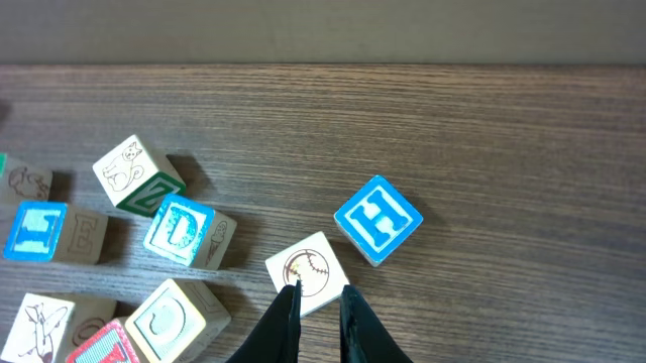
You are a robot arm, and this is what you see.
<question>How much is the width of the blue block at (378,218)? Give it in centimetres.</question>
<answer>3.1 cm</answer>
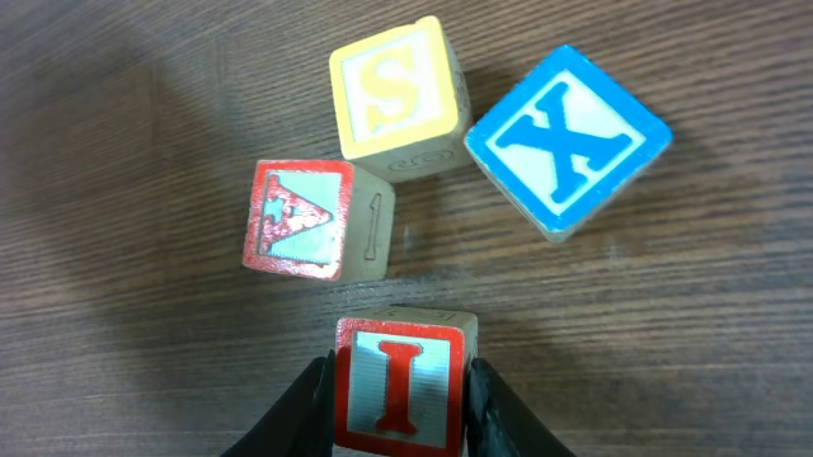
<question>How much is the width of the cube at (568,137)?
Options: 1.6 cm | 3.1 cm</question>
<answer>3.1 cm</answer>
